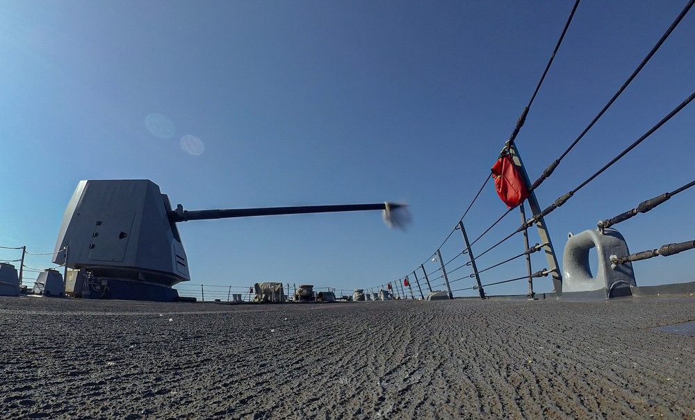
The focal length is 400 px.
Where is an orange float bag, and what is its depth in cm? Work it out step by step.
Location: (509, 181)
Endpoints: (500, 155), (516, 205)
Span in the image = sqrt((516 - 500)^2 + (205 - 155)^2) = 52 px
Physical span ≈ 40.6 cm
Distance from the camera = focal length * physical span / span in the image = 400 * 40.6 / 52 = 312.3 cm
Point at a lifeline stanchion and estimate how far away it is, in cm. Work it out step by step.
Location: (540, 225)
Endpoints: (513, 144), (561, 296)
Span in the image = sqrt((561 - 513)^2 + (296 - 144)^2) = 159 px
Physical span ≈ 117.9 cm
Distance from the camera = focal length * physical span / span in the image = 400 * 117.9 / 159 = 296.6 cm
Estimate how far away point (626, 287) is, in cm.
279.3
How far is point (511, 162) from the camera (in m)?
3.077
